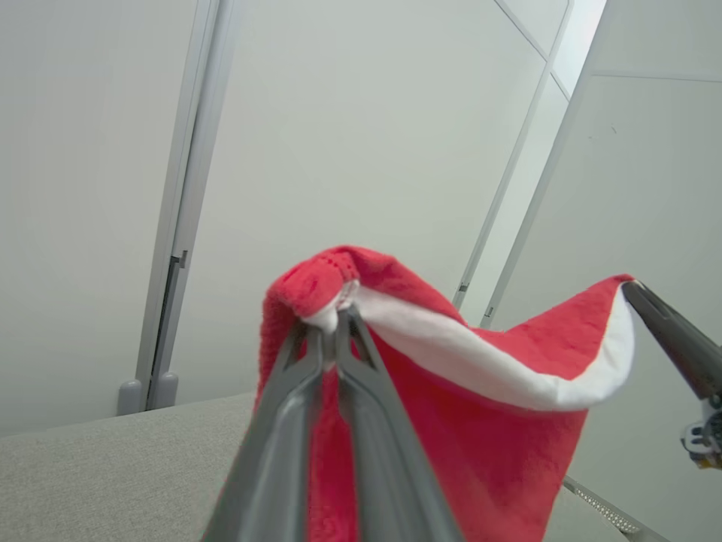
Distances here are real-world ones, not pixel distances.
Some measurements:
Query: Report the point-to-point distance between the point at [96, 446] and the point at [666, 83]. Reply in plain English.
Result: It comes to 133.3 centimeters.
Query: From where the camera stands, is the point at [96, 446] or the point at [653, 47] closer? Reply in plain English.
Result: The nearer one is the point at [96, 446].
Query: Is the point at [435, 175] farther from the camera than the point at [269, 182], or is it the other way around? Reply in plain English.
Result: The point at [435, 175] lies farther out.
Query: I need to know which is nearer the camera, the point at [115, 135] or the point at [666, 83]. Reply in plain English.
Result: The point at [115, 135], by the look of it.
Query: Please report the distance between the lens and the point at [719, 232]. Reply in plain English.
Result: Looks like 84.4 centimeters.
